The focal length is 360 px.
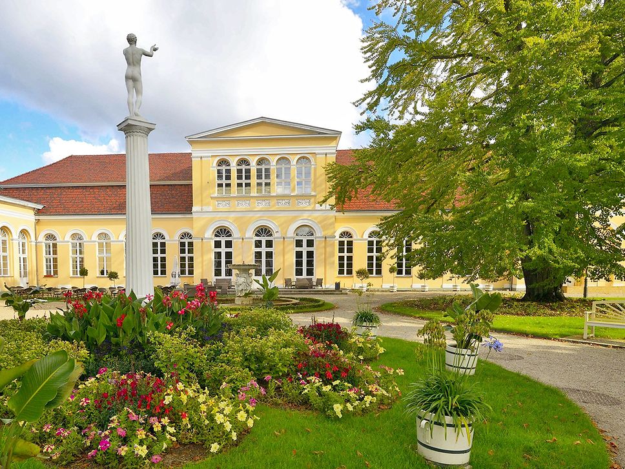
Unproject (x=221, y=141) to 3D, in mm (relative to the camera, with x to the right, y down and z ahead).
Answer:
(-5284, -5435, 21203)

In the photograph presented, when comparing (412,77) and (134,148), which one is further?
(412,77)

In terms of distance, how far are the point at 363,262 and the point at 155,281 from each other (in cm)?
1278

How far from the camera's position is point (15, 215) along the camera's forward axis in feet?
67.9

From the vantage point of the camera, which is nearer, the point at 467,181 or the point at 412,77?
the point at 467,181

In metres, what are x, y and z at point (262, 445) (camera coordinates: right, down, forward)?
(-0.51, 2.13, 3.68)

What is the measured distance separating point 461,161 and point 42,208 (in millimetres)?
23918

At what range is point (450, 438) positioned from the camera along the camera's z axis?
3.29 meters

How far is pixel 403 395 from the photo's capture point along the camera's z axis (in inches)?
197

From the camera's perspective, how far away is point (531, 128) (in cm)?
1083

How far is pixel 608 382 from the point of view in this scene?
5961mm

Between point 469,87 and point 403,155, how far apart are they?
14.6 ft

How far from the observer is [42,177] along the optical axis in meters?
24.6

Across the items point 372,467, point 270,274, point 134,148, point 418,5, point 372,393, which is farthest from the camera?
point 270,274

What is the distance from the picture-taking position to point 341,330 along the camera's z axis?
23.0ft

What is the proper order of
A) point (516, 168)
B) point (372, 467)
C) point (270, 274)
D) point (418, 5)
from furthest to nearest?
1. point (270, 274)
2. point (418, 5)
3. point (516, 168)
4. point (372, 467)

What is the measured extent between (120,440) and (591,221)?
40.7 ft

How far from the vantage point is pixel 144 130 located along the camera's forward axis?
339 inches

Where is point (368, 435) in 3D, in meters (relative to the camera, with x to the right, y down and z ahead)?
(0.60, 2.15, 3.90)

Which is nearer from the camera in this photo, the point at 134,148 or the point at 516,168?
the point at 134,148

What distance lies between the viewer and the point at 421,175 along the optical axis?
1401 cm

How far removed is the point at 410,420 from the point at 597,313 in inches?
298

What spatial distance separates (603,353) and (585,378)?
6.88 ft
